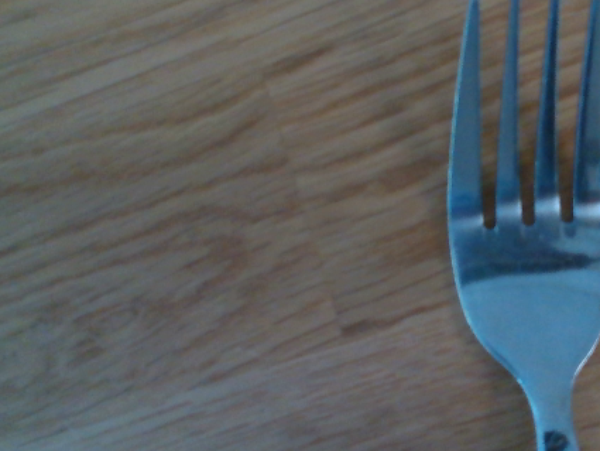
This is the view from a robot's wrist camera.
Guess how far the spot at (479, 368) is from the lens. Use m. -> The depth is 0.153 m.
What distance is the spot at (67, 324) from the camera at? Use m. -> Its depth is about 0.158 m.
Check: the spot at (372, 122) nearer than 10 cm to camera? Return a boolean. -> False
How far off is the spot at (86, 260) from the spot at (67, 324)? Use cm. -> Looks like 1.2 cm.
